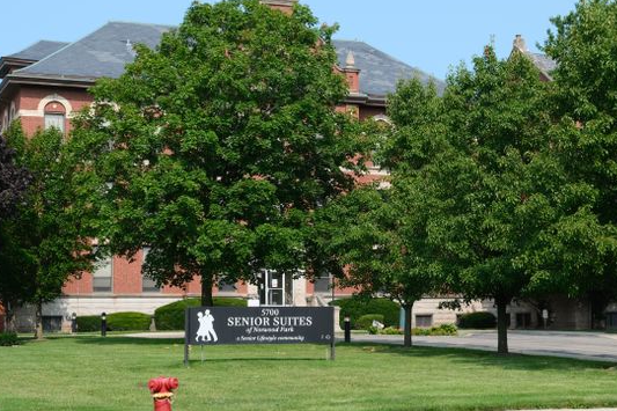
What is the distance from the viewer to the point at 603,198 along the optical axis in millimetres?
25322

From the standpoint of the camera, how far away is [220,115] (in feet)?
131

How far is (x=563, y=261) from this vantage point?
25.0 m

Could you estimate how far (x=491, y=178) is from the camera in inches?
1167

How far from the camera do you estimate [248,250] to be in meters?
38.1

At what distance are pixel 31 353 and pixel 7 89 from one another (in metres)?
29.1

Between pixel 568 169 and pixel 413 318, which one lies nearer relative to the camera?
pixel 568 169

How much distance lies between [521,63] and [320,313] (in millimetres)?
10602

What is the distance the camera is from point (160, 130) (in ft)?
133

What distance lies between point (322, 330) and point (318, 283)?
35623mm

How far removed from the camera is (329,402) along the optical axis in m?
18.2

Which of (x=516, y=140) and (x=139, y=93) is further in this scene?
(x=139, y=93)

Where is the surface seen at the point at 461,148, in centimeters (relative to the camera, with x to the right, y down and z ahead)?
(477, -177, 3270)

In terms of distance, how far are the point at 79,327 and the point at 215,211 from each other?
2227cm

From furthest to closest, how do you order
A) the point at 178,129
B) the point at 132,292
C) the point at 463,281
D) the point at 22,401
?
the point at 132,292
the point at 178,129
the point at 463,281
the point at 22,401

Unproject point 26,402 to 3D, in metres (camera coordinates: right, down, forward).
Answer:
(-4.82, 3.37, 18.23)

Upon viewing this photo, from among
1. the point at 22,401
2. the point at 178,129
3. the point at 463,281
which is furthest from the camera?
the point at 178,129

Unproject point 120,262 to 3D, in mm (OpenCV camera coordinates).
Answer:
(-10683, 3236, 60606)

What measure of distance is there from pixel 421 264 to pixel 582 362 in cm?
593

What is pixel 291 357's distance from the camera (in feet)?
101

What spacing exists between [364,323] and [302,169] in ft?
55.6

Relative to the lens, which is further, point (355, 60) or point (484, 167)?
point (355, 60)

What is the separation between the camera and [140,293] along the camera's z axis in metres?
60.9
